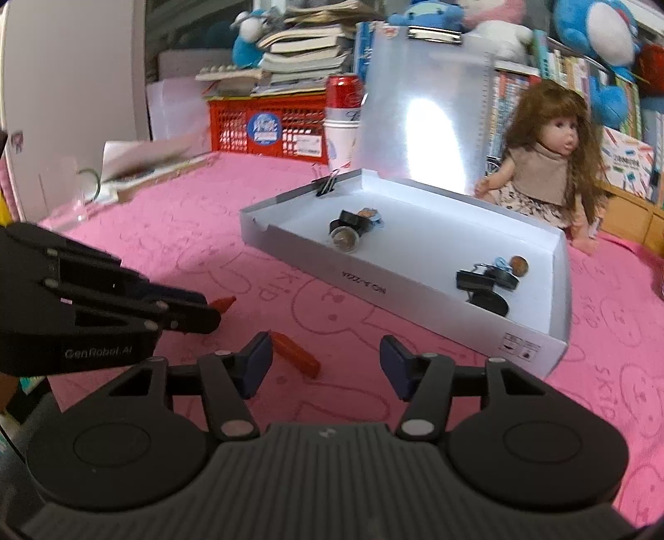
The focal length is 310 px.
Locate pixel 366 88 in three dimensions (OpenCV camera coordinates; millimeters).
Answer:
(67, -308, 479)

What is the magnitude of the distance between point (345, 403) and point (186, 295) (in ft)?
0.396

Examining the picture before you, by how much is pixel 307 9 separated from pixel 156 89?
1.272ft

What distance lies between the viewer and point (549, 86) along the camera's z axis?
0.993 feet

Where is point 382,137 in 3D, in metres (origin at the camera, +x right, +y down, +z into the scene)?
(0.091, -0.215, 0.490)

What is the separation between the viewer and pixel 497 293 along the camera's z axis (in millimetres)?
246

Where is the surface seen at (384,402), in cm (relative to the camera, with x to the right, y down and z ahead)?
(3.2, 7.9, 16.2)

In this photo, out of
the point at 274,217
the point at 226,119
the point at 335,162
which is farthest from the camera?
the point at 226,119

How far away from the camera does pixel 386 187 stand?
1.420ft

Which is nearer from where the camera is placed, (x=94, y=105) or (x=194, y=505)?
(x=194, y=505)

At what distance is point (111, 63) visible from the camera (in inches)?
16.66

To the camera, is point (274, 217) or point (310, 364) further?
point (274, 217)

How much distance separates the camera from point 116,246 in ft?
1.004

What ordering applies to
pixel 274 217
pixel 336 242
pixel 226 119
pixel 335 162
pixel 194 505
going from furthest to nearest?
pixel 226 119
pixel 335 162
pixel 274 217
pixel 336 242
pixel 194 505

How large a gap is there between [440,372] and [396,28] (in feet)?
1.917

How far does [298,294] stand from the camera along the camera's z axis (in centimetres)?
24.5

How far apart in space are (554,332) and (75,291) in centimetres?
29.7

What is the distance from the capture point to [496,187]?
1.376 feet

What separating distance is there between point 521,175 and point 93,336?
0.519 m

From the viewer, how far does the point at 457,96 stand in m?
0.433

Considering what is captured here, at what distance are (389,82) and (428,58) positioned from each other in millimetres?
88

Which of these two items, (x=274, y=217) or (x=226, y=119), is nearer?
(x=274, y=217)

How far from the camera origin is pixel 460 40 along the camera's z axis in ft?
1.308
